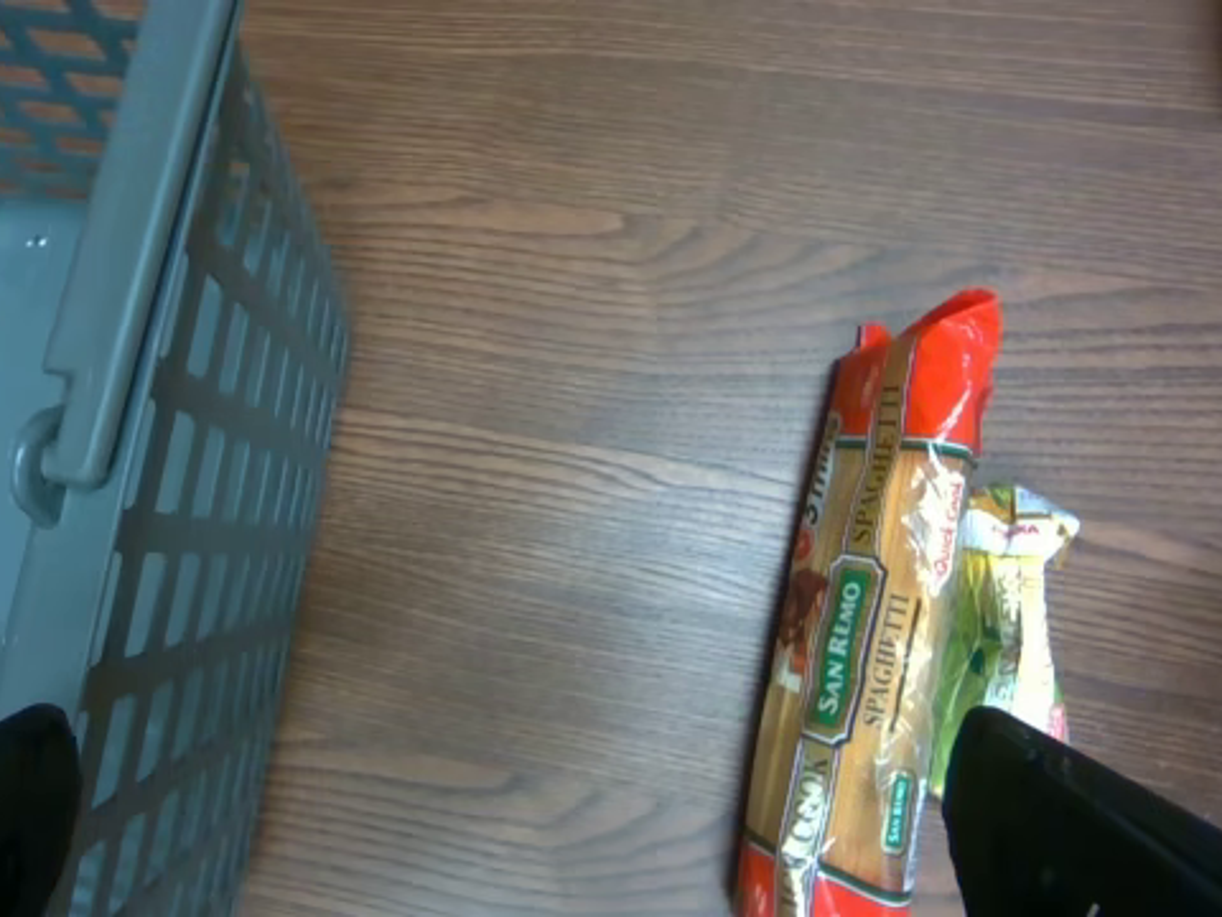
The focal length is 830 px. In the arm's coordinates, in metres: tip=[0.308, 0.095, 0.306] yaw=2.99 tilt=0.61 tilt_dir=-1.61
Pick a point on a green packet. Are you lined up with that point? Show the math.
Green packet: at (1017, 531)
Where the gripper would land if lowered vertically: (543, 627)
Gap right in the picture: about 0.198 m
Gap up in the picture: about 0.045 m
Picture right, in the arm's axes = (cos(yaw), sin(yaw)) = (cos(2.99), sin(2.99)) = (-0.989, 0.151)
Picture up, in the arm's axes = (-sin(yaw), cos(yaw)) = (-0.151, -0.989)
Move = gap right * picture right + gap up * picture up = 0.198 * (-0.989, 0.151) + 0.045 * (-0.151, -0.989) = (-0.203, -0.015) m
Target = tip + move = (0.308, 0.095) + (-0.203, -0.015) = (0.105, 0.080) m
Length of the move = sqrt((-0.203)^2 + (-0.015)^2) = 0.204 m
Lined up (within 0.02 m)? 0.204 >= 0.02, so no
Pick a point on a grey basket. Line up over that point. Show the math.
Grey basket: at (16, 329)
Where the gripper would land if lowered vertically: (543, 627)
Gap right in the picture: about -0.285 m
Gap up in the picture: about 0.153 m
Picture right, in the arm's axes = (cos(yaw), sin(yaw)) = (cos(2.99), sin(2.99)) = (-0.989, 0.151)
Picture up, in the arm's axes = (-sin(yaw), cos(yaw)) = (-0.151, -0.989)
Move = gap right * picture right + gap up * picture up = -0.285 * (-0.989, 0.151) + 0.153 * (-0.151, -0.989) = (0.259, -0.194) m
Target = tip + move = (0.308, 0.095) + (0.259, -0.194) = (0.567, -0.099) m
Length of the move = sqrt(0.259^2 + (-0.194)^2) = 0.324 m
Lined up before moving (within 0.02 m)? 0.324 >= 0.02, so no
